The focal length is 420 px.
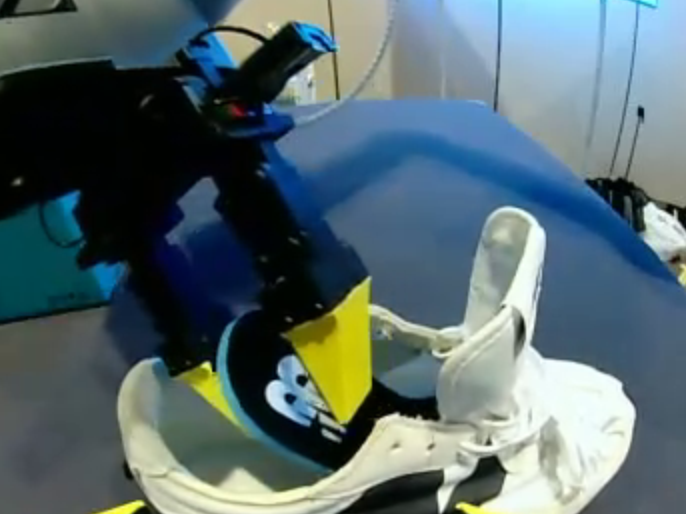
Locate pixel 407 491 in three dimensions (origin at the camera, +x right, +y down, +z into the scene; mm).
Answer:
(27, 91, 148)

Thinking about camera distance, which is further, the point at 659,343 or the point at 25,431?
the point at 659,343

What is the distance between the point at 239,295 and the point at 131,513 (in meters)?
0.306

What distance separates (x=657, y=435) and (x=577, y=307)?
14.5 centimetres

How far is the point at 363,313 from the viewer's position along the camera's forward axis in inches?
5.27

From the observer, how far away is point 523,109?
2024 millimetres

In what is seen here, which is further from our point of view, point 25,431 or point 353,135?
point 353,135

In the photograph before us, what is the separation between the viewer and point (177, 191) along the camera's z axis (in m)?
0.126

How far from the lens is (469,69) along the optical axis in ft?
6.371

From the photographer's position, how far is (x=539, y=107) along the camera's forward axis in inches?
78.88

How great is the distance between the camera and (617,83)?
1845mm

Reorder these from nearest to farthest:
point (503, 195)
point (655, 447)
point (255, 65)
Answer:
point (255, 65)
point (655, 447)
point (503, 195)

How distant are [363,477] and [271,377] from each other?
0.164 ft

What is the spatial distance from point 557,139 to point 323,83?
128.8cm

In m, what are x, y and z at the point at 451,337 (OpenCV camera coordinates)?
(0.049, 0.035, 0.184)

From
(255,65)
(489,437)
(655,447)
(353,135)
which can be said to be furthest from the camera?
(353,135)

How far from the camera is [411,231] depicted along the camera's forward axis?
0.458 meters

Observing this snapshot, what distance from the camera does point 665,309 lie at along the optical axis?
13.94 inches

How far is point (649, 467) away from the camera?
216 millimetres

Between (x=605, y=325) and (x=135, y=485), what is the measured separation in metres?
0.407

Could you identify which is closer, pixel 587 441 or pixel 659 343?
pixel 587 441

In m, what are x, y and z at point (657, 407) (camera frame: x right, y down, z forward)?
(0.259, 0.101, 0.258)

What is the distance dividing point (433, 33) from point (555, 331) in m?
1.957
